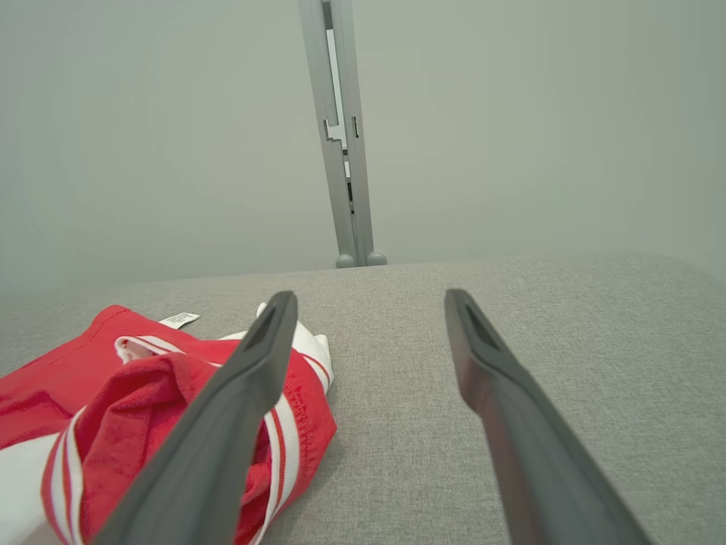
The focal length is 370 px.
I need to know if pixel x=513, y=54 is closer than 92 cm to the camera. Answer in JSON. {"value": true}
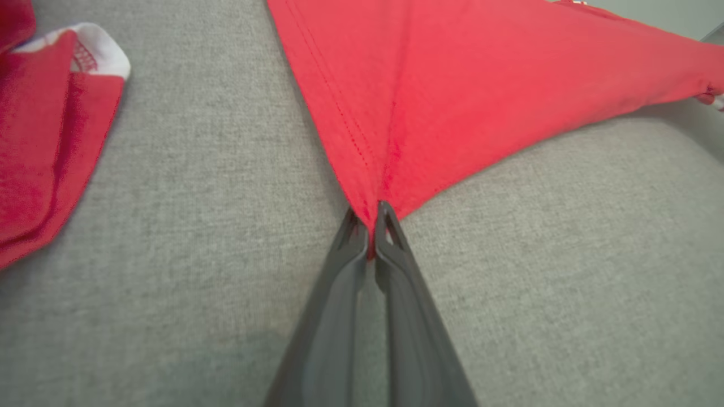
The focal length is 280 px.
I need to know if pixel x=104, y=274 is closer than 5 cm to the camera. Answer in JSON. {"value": false}
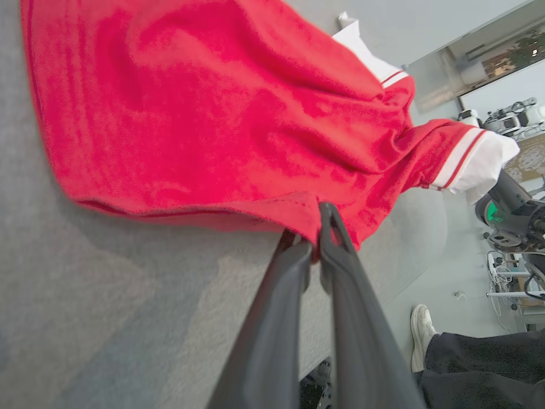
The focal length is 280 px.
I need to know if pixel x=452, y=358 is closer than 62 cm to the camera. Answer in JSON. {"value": false}
